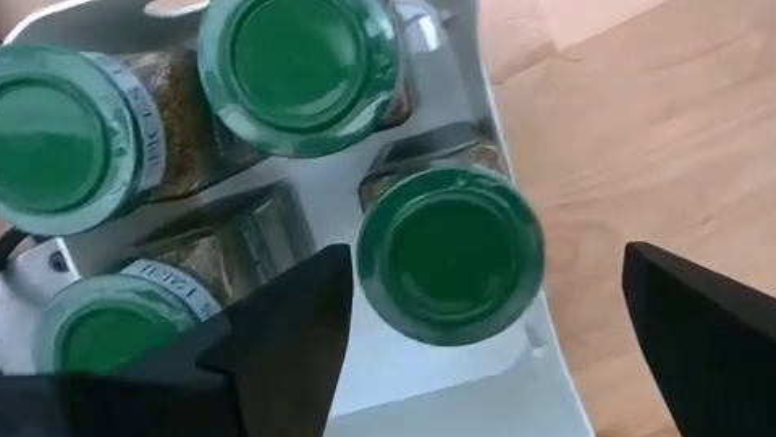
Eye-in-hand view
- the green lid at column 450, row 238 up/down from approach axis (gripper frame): 8 mm up
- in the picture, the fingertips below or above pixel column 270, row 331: above
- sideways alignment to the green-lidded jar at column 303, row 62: 38 mm to the left
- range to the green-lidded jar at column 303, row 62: 112 mm
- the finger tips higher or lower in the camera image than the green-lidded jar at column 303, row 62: lower
